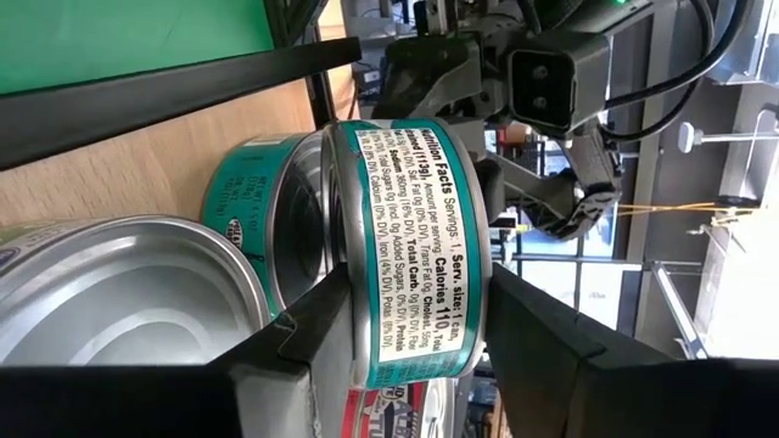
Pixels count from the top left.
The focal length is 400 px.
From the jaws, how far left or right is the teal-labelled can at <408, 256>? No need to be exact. 6 millimetres left
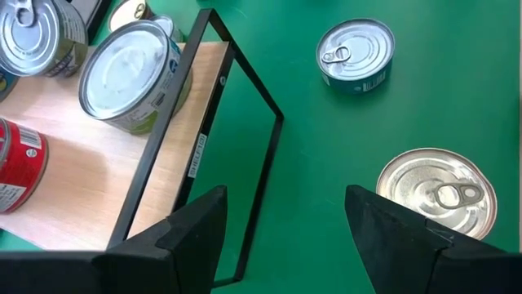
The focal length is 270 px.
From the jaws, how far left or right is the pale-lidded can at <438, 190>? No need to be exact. 134 millimetres right
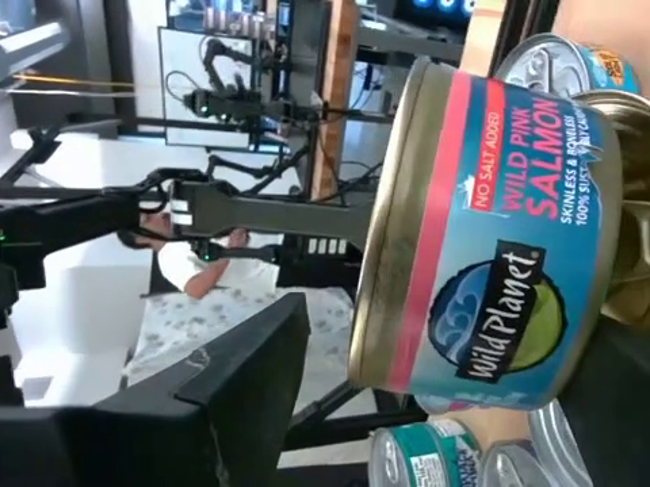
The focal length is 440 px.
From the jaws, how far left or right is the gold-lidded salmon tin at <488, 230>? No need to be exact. 7 millimetres right
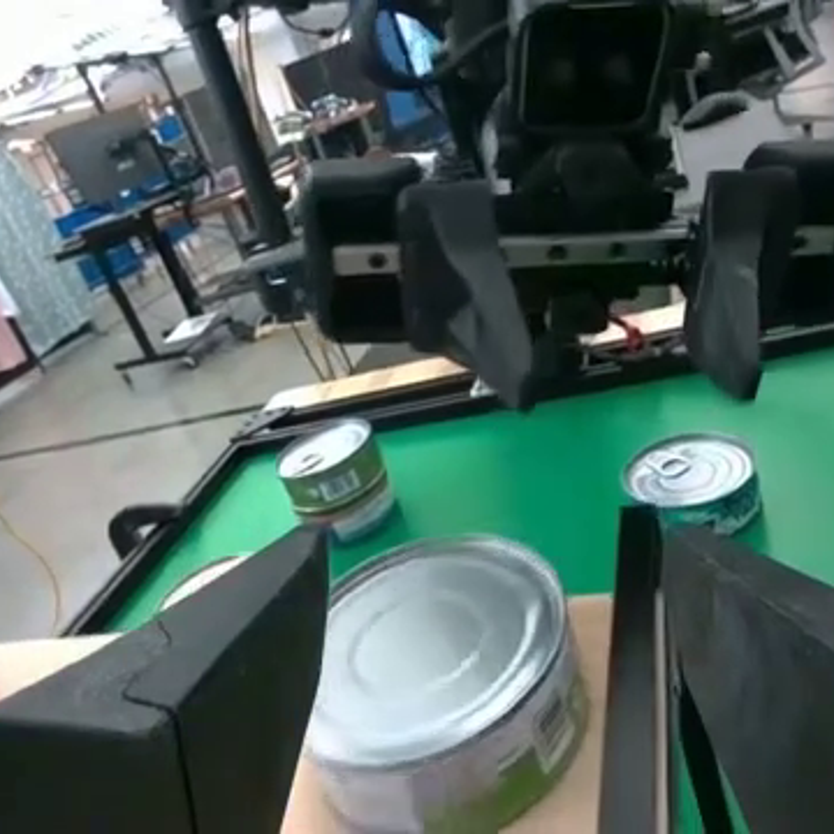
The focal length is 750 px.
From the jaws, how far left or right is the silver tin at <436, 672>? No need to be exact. 9 millimetres left
